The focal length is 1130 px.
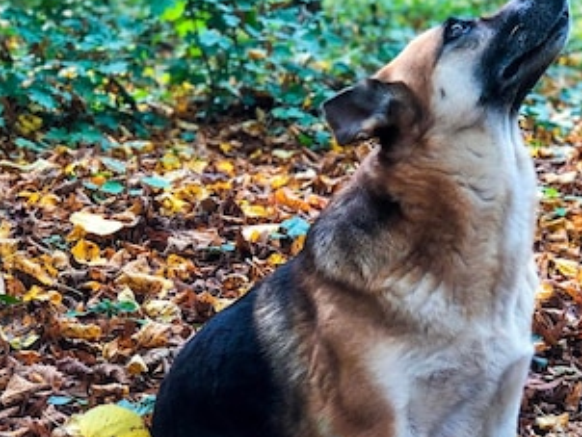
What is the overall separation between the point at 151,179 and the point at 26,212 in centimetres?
76

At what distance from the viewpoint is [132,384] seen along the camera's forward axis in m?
4.92

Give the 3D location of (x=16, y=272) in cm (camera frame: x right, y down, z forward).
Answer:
(-133, 27, 565)

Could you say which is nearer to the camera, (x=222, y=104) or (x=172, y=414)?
(x=172, y=414)

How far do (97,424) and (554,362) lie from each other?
2.18m

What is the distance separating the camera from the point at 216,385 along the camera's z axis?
405 centimetres

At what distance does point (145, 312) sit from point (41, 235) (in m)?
0.93

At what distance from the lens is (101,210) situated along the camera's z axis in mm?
6447

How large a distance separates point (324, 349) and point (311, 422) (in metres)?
0.28

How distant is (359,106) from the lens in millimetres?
3596

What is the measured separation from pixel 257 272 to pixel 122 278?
2.33 feet

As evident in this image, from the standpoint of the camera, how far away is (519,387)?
3647 mm

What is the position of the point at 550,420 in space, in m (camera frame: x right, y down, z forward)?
(1.13, 0.88, 4.81)

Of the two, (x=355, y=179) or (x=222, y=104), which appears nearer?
(x=355, y=179)

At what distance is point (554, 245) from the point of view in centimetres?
631

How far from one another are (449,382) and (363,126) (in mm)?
849

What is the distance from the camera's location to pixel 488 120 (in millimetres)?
3683

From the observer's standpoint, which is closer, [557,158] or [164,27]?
[557,158]

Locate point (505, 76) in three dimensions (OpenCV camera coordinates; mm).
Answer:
(711, -472, 3743)

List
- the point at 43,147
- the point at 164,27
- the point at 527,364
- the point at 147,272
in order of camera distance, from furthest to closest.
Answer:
1. the point at 164,27
2. the point at 43,147
3. the point at 147,272
4. the point at 527,364

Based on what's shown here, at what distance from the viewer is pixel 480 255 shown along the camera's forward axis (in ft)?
11.6

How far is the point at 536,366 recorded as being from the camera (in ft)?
17.2

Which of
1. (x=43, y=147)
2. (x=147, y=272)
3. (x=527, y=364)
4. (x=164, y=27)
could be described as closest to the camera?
(x=527, y=364)
